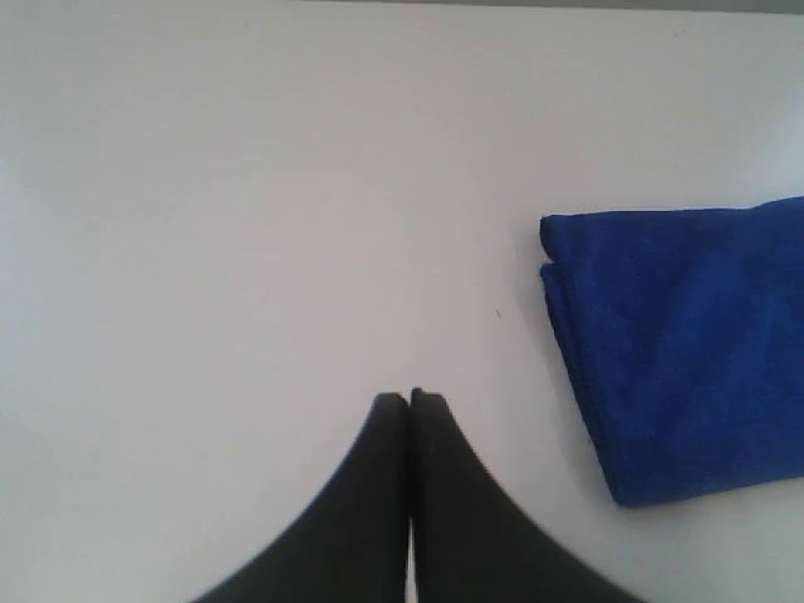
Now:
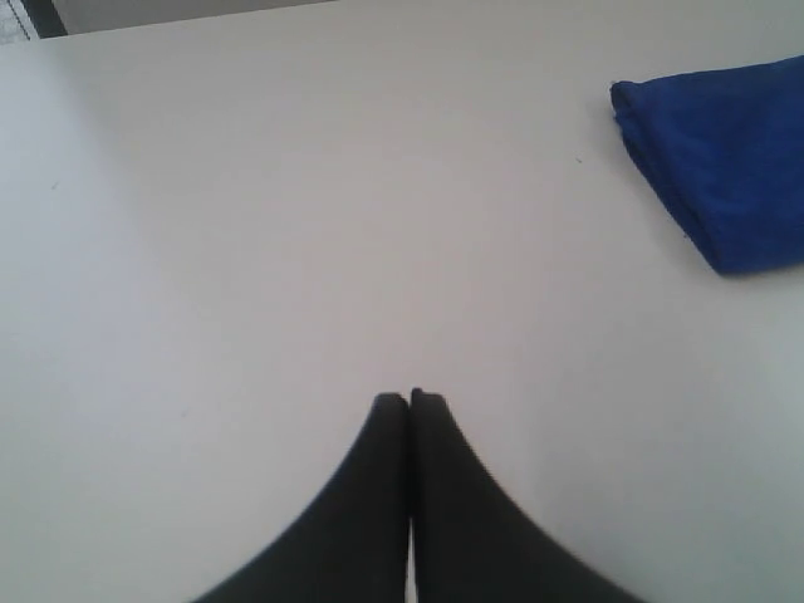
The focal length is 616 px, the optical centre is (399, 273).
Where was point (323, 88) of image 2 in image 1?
[235, 155]
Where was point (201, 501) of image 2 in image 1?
out of view
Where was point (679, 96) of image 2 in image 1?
[603, 254]
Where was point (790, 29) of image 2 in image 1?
[718, 150]
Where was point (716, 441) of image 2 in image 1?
out of view
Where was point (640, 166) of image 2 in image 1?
[557, 335]
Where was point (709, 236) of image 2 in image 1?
[612, 459]
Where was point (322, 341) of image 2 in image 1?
[214, 574]
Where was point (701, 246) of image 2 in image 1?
[604, 463]
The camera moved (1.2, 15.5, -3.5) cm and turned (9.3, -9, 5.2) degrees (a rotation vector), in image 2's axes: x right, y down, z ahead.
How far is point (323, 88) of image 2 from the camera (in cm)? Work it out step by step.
In image 1: (235, 155)
Lens distortion: small
With the camera's turn undone = (235, 155) rotated by (-9.3, 9, -5.2) degrees = (332, 269)
Shift in y = 269 − 88 = 181 px
Pixels from centre = 269 − 273 = -4 px
Depth = (focal length × move down − pixels from centre × move ahead) / shift = (616 × 15.5 − (-4) × (-3.5)) / 181 = (9548 − 14) / 181 = 9534 / 181 = 52.7 cm
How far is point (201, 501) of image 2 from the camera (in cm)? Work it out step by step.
In image 1: out of view, so can't triangulate
Estimated depth ≈ 24.3 cm
